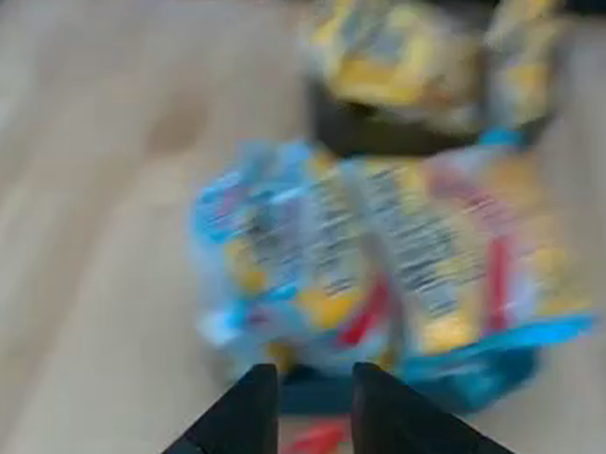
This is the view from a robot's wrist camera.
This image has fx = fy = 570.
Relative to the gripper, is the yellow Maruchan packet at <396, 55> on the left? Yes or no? no
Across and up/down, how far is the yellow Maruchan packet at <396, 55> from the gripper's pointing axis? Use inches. Move the gripper 4.0 inches to the right and 2.9 inches up.
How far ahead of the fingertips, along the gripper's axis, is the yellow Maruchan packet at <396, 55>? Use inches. The yellow Maruchan packet at <396, 55>: 16.0 inches.
